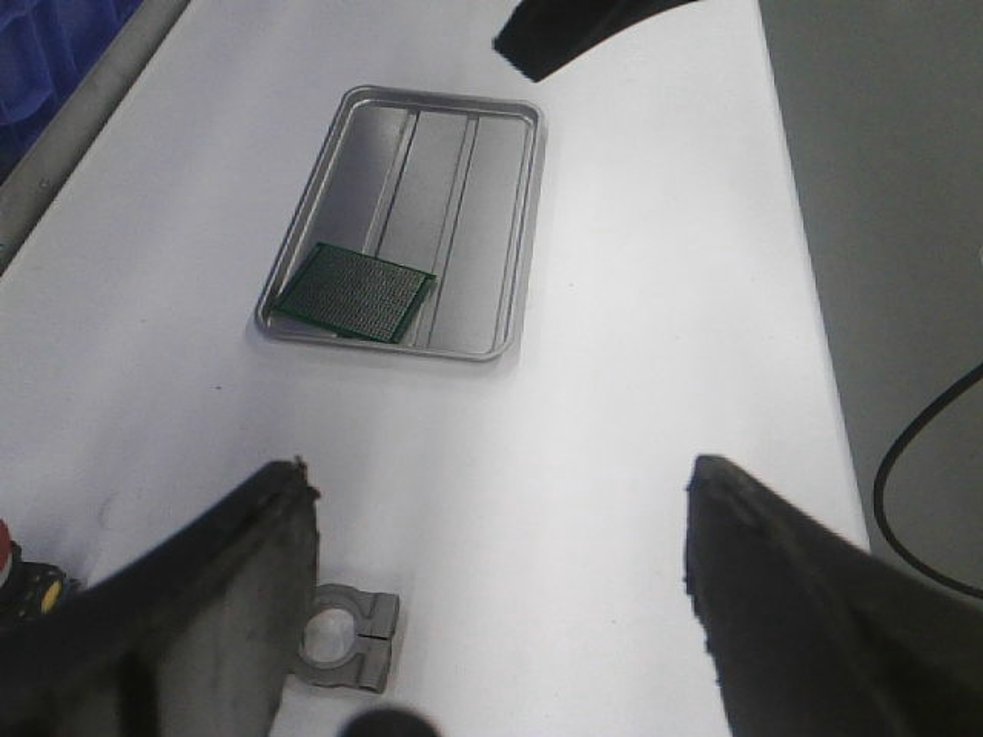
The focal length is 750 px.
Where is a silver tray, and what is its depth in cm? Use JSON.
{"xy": [424, 180], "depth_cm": 50.8}
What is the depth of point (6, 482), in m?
0.367
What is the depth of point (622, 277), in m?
0.460
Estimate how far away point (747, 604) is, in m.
0.094
